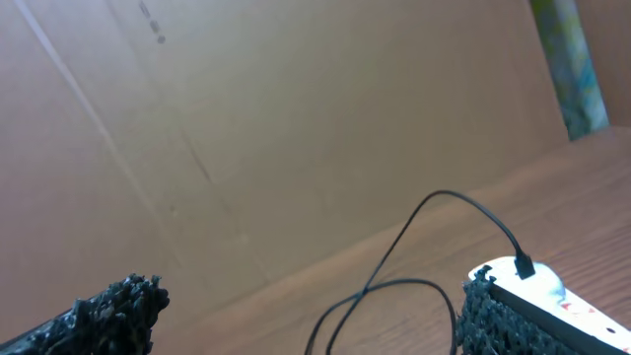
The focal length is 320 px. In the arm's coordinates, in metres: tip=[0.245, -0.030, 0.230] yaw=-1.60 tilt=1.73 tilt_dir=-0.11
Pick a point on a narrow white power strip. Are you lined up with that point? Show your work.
Narrow white power strip: at (539, 290)
Where the gripper would land if it went straight down: below the picture
Error right in the picture ≈ 0.131 m
Error up in the picture ≈ 0.169 m
Picture right, in the arm's axes = (cos(yaw), sin(yaw)) = (cos(-1.60), sin(-1.60)) = (-0.029, -1.000)
Picture up, in the arm's axes = (-sin(yaw), cos(yaw)) = (1.000, -0.029)
Move = error right × picture right + error up × picture up = 0.131 × (-0.029, -1.000) + 0.169 × (1.000, -0.029) = (0.165, -0.136) m
Target = tip + move = (0.245, -0.030) + (0.165, -0.136) = (0.410, -0.166) m
Length of the move = √(0.165² + (-0.136)²) = 0.214 m
Lined up (within 0.02 m)? 0.214 ≥ 0.02, so no
